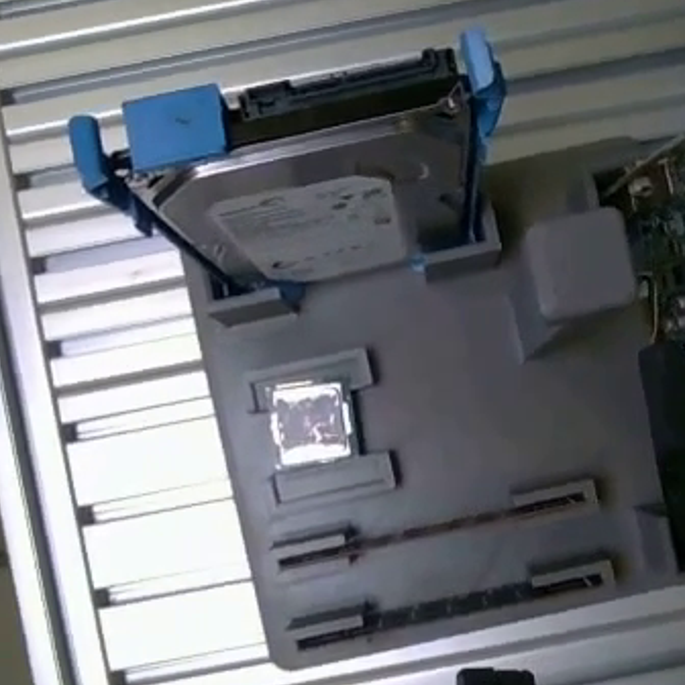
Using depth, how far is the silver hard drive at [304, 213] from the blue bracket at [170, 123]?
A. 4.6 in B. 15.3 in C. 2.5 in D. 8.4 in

C

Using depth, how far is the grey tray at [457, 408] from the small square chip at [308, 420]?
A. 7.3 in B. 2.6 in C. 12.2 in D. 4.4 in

B

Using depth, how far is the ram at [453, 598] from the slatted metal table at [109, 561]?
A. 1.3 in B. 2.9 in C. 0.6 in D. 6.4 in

D

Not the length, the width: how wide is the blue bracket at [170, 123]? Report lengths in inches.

1.0 in.

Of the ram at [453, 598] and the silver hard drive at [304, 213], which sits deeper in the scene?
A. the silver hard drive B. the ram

B

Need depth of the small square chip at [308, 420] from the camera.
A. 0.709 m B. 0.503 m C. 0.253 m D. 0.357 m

D

